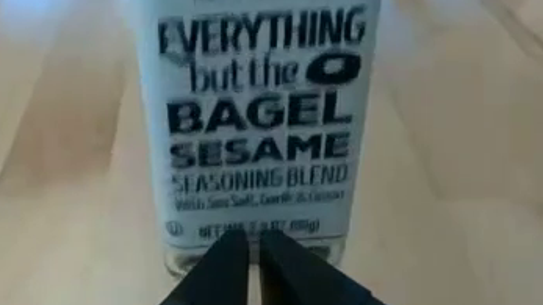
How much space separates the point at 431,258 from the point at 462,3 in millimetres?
231

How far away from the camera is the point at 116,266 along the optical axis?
180mm

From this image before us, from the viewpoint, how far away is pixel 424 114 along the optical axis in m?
0.272

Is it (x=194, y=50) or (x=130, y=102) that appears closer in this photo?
(x=194, y=50)

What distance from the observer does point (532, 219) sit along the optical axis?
0.741 feet

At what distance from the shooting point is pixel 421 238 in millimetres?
210

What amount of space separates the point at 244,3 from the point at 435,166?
178mm

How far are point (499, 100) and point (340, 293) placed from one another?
243 millimetres

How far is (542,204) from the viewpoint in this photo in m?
0.234

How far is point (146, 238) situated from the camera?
0.191 metres

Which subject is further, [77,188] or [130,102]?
[130,102]

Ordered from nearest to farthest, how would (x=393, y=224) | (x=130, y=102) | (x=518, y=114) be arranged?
(x=393, y=224) < (x=130, y=102) < (x=518, y=114)

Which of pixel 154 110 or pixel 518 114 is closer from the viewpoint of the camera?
pixel 154 110

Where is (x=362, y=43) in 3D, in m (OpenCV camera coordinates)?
(0.015, -0.019, 0.094)

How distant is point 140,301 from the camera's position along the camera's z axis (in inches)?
6.75

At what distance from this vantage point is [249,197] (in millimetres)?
107

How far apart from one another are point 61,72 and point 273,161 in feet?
0.666

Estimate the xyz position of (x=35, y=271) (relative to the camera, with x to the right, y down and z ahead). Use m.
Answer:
(-0.086, 0.044, 0.173)

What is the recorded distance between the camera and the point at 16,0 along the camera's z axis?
0.319 m

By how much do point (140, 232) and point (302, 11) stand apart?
131 mm

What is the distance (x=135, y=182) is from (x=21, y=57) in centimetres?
12.3

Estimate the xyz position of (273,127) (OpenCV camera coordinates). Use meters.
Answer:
(0.000, -0.005, 0.099)

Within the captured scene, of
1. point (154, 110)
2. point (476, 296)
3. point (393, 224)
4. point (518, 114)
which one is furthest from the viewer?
point (518, 114)
